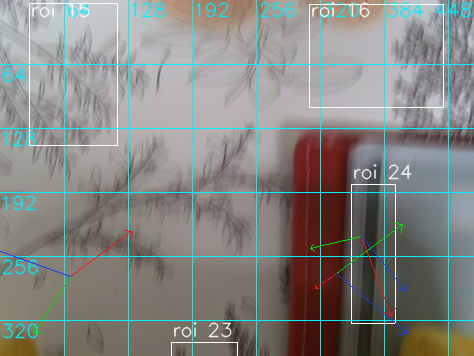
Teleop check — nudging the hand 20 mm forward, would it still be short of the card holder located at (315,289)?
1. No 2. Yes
1
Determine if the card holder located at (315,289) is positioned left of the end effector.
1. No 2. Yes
1
